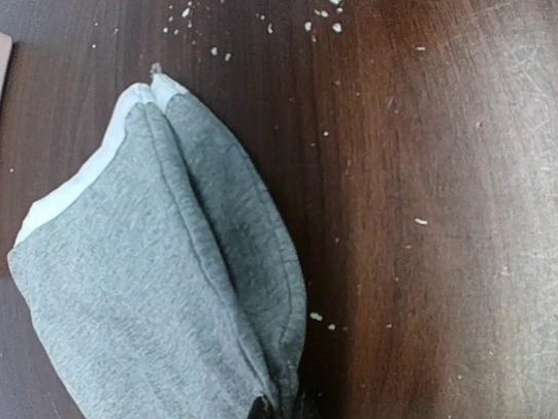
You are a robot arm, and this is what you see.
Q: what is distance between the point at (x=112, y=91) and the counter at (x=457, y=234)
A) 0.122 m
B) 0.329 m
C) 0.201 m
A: C) 0.201 m
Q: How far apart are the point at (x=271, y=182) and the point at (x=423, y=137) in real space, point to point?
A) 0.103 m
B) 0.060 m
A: B) 0.060 m
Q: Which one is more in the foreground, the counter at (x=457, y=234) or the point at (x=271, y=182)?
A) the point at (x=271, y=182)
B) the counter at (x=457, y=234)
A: B) the counter at (x=457, y=234)
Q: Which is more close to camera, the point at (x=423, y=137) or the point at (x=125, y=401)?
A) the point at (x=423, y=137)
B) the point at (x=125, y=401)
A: A) the point at (x=423, y=137)
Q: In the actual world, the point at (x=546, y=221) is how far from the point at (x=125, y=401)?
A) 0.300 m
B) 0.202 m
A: B) 0.202 m
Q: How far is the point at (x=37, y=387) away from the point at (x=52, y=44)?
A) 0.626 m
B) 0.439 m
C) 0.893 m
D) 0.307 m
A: D) 0.307 m
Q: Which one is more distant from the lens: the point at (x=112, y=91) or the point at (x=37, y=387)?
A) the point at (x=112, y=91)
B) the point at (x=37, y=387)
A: B) the point at (x=37, y=387)
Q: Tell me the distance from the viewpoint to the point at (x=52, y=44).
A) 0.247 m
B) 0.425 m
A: A) 0.247 m
